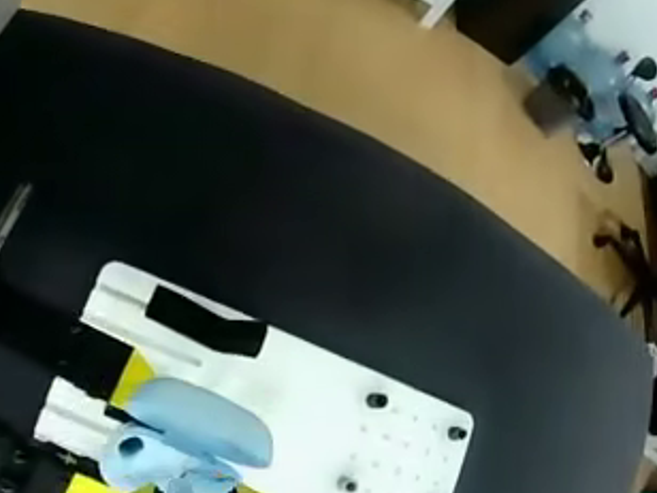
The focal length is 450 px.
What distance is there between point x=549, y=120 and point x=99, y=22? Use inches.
Around 68.4in
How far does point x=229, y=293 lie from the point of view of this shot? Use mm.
Around 285mm
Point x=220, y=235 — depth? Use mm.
Around 295mm
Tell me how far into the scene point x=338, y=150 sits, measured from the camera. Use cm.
Around 35.9cm
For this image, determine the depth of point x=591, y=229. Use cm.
Around 178.1cm
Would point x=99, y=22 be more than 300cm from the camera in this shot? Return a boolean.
False
